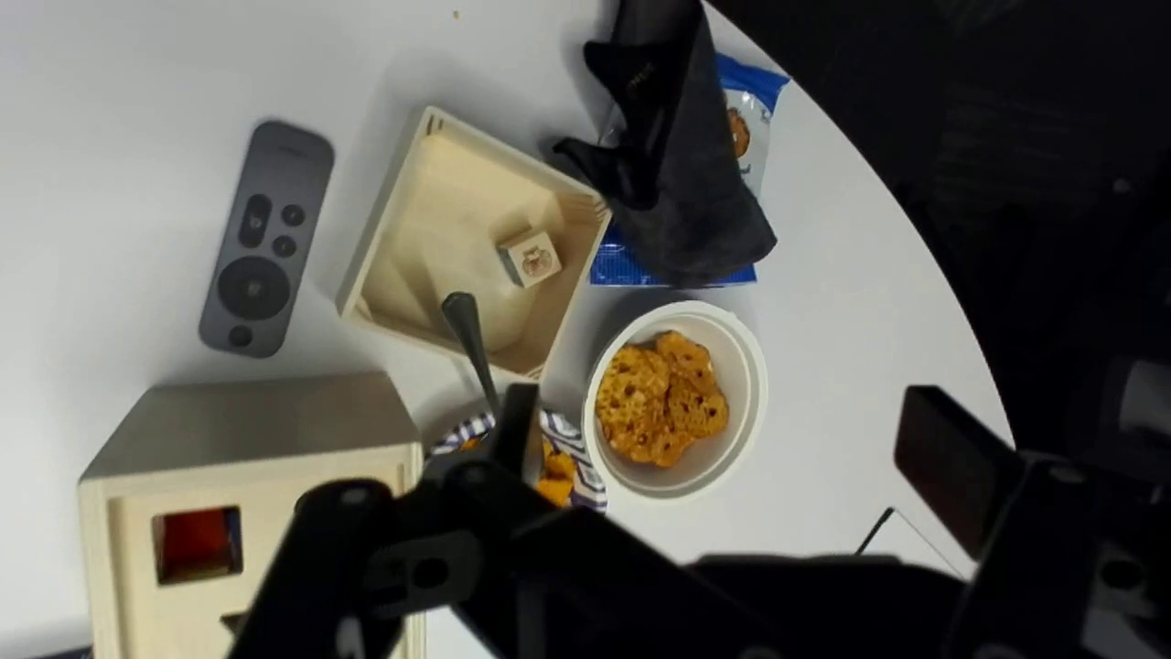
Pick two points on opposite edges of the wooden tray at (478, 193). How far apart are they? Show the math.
Physical span ≈ 13.5 cm
Opposite edges: (376, 207), (573, 298)
Span in pixels = √((573 - 376)² + (298 - 207)²) = 217 px
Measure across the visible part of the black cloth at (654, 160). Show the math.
Physical span ≈ 17.4 cm
Opposite edges: (615, 35), (694, 285)
Span in pixels = √((694 - 615)² + (285 - 35)²) = 262 px
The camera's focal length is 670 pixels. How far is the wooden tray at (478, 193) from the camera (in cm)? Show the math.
Distance = focal length × physical span / span in pixels = 670 × 13.5 / 217 = 41.7 cm
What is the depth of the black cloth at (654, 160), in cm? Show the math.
Distance = focal length × physical span / span in pixels = 670 × 17.4 / 262 = 44.5 cm
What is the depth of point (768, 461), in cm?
60.3
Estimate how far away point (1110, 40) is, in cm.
174.4
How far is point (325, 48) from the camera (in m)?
0.407
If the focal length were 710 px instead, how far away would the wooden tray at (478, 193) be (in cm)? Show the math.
Distance = focal length × physical span / span in pixels = 710 × 13.5 / 217 = 44.2 cm
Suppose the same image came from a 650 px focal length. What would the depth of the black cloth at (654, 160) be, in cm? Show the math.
Distance = focal length × physical span / span in pixels = 650 × 17.4 / 262 = 43.2 cm
